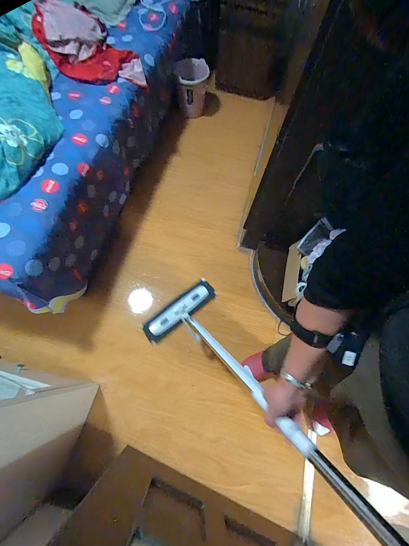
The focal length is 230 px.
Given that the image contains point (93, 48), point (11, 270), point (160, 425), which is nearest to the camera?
point (11, 270)

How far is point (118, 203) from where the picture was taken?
117.0 cm

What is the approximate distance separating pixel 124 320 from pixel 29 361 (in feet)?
1.45

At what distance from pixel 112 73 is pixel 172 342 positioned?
127.4 cm

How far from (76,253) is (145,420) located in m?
0.79

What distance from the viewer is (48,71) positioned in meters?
1.06

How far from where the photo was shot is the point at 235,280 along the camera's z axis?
49.89 inches

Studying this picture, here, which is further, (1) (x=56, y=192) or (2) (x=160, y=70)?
(2) (x=160, y=70)

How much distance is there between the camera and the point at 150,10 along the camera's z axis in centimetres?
120.4

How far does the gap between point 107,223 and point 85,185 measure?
0.652 ft

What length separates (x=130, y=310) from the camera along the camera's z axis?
1.19m

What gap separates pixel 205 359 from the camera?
108.2cm

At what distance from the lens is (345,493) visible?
306 millimetres

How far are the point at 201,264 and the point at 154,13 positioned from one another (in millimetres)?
1248

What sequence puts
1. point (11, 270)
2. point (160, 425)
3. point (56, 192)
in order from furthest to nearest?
point (160, 425)
point (56, 192)
point (11, 270)

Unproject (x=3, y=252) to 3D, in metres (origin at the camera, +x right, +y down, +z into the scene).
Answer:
(-0.659, -0.065, 0.772)

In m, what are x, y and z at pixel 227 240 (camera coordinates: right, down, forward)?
(0.134, -0.182, 1.337)

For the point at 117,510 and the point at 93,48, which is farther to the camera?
the point at 93,48

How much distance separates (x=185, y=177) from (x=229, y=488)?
1.50 metres

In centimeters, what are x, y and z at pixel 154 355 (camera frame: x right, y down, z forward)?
(-23.9, 39.6, 108.8)

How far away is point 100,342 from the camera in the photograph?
1.13 meters

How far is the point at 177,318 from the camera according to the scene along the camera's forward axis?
112.8 cm

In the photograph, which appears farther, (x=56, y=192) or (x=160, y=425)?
(x=160, y=425)
